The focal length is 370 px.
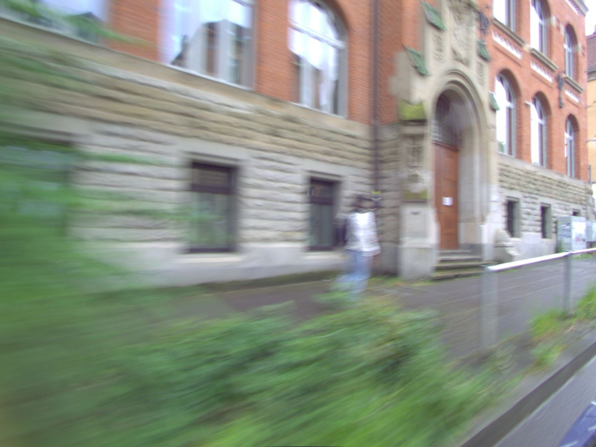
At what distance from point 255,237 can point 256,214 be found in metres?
0.43

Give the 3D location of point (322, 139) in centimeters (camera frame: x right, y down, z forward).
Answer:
(57, -187, 847)

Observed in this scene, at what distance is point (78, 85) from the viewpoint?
8.13 feet

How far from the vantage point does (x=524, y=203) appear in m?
12.8

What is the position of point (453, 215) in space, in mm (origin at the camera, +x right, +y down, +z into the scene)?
(4725, -234, 11091)

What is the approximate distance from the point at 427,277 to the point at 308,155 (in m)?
3.71

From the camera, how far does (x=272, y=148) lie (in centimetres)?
761

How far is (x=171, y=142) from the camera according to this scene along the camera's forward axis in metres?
6.40

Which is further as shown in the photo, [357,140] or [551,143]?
[551,143]

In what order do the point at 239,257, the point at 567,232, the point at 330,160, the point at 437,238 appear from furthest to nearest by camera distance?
the point at 567,232 → the point at 437,238 → the point at 330,160 → the point at 239,257

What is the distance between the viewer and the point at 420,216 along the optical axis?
27.3 ft

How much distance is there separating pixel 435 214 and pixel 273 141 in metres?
4.47

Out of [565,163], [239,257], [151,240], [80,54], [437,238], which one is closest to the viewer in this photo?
[80,54]

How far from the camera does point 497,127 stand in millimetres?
12456

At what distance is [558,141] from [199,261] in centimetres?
1581

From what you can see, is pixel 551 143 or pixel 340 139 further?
pixel 551 143

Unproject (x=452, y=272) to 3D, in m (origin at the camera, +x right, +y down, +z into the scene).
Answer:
(3.70, 1.12, 8.80)

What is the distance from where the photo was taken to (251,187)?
24.1 ft

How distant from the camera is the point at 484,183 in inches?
433

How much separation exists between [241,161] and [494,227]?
8.13m

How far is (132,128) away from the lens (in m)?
6.00

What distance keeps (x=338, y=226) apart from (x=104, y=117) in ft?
13.0
